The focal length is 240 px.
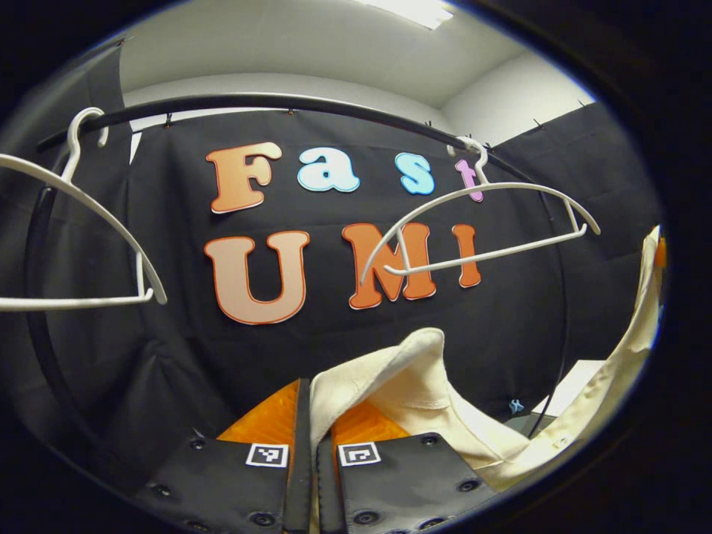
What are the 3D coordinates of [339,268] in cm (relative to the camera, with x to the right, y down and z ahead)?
(-5.3, 0.7, 75.6)

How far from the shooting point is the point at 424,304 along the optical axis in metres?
0.809

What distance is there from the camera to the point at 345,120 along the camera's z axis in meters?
0.914

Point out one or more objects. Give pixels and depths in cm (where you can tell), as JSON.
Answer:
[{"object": "cream shirt", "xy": [423, 386]}, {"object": "black rail", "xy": [281, 101], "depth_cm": 17.1}]

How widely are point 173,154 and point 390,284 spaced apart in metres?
1.012

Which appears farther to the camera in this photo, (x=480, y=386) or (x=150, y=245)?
(x=480, y=386)

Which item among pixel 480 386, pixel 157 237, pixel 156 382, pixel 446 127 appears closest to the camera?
pixel 156 382

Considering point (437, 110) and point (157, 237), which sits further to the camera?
point (437, 110)

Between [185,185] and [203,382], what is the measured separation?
0.797 m

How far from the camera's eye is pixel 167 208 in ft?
2.026

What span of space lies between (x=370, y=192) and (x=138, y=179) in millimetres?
923

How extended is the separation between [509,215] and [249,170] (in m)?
1.272

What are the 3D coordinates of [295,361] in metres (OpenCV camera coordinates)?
(-0.175, 0.332, 0.659)

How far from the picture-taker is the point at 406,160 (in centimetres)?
92.4

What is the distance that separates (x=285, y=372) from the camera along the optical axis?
0.645 metres

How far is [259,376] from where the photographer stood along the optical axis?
62.4 centimetres

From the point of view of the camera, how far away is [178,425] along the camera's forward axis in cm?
45.3

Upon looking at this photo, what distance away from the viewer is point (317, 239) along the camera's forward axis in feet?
2.483
